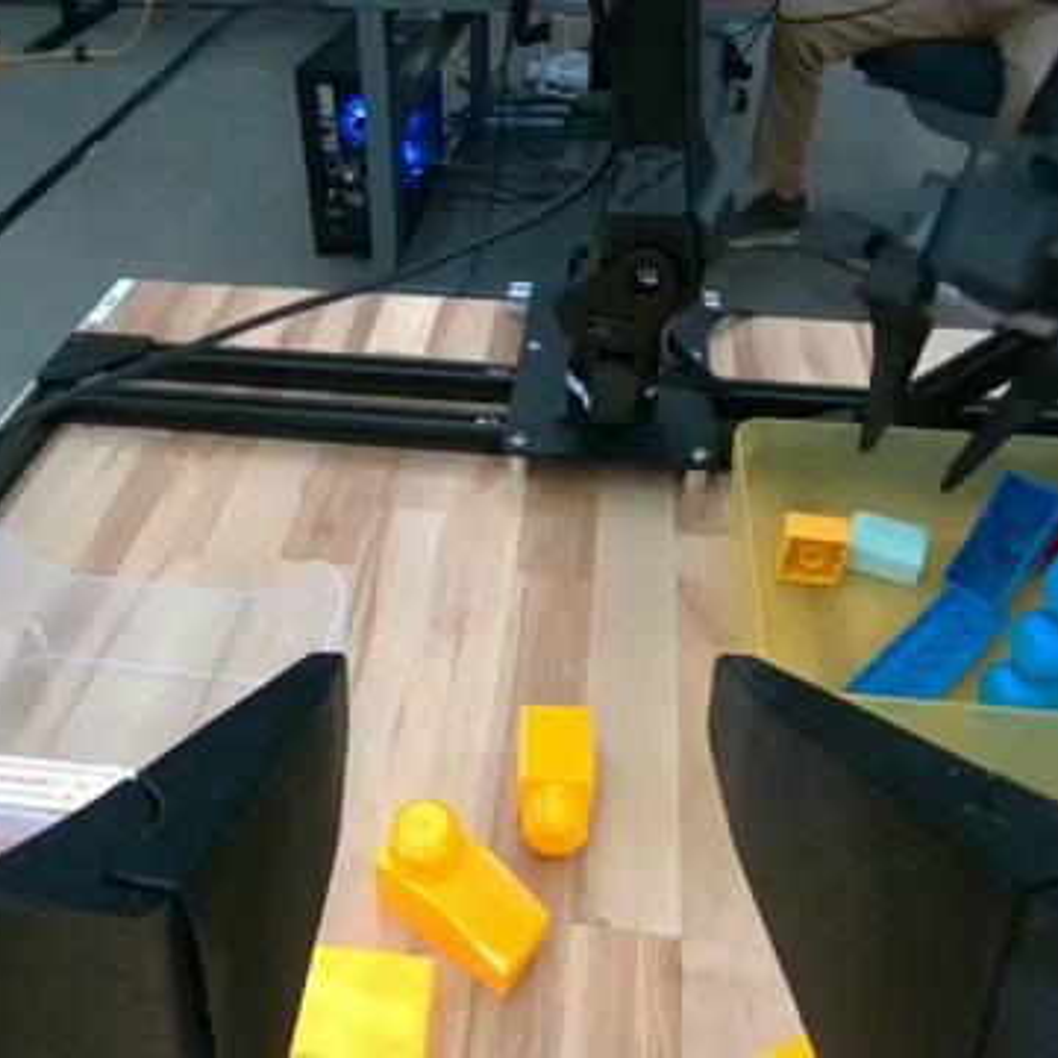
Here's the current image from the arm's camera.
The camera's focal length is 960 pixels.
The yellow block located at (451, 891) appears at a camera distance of 13.8 in.
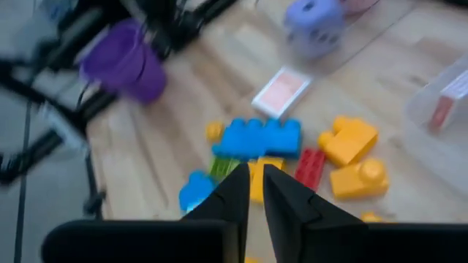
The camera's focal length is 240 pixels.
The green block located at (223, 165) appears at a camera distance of 15.5 in.
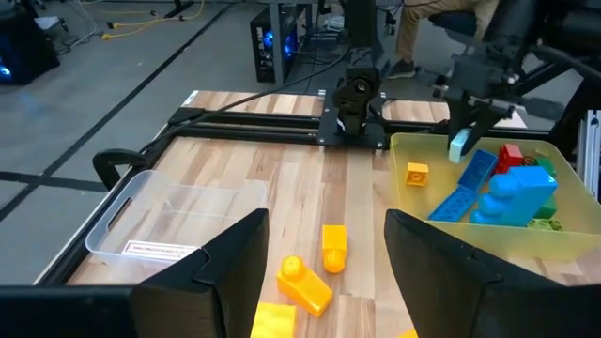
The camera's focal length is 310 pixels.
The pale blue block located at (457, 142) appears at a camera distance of 17.0 in.
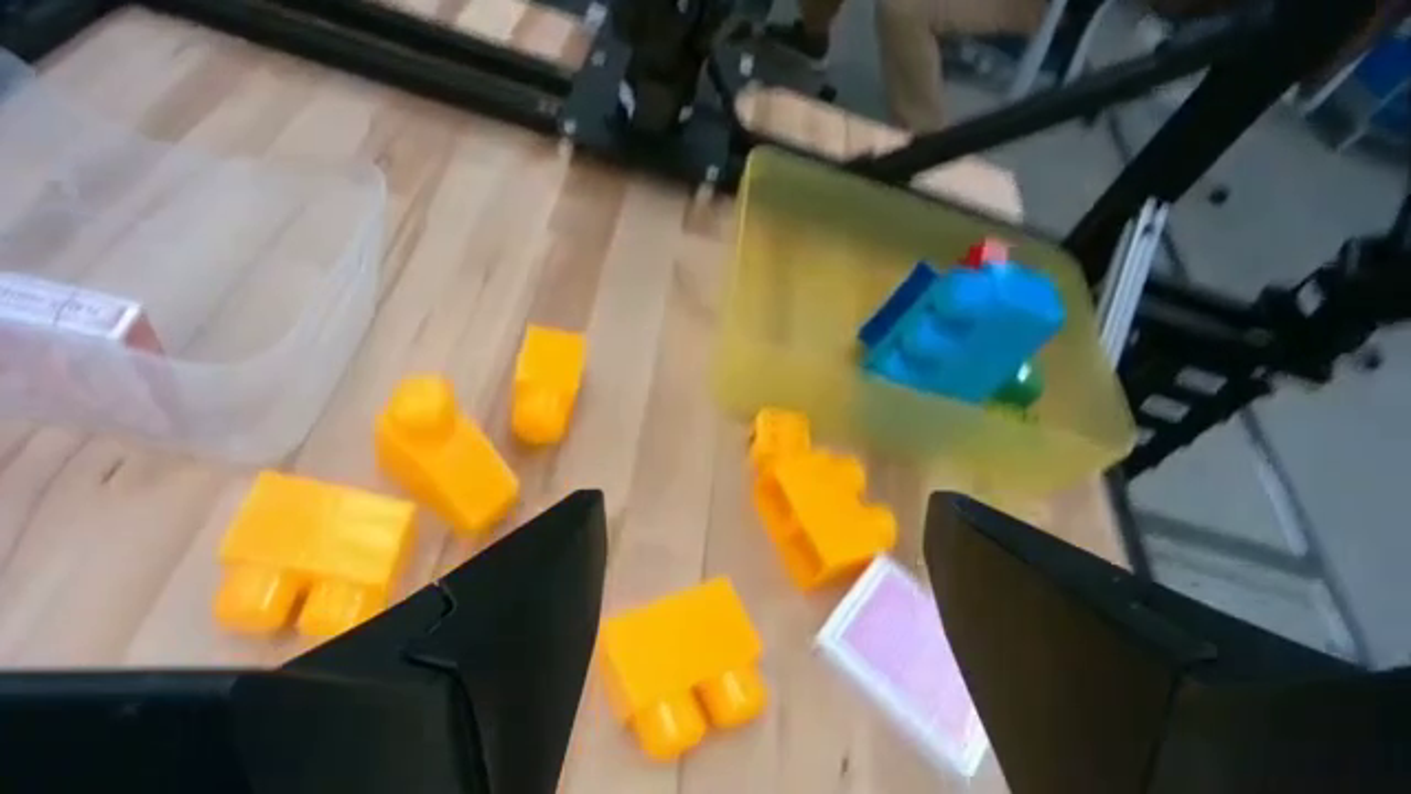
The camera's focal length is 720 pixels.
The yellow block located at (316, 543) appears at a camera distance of 11.0 in.
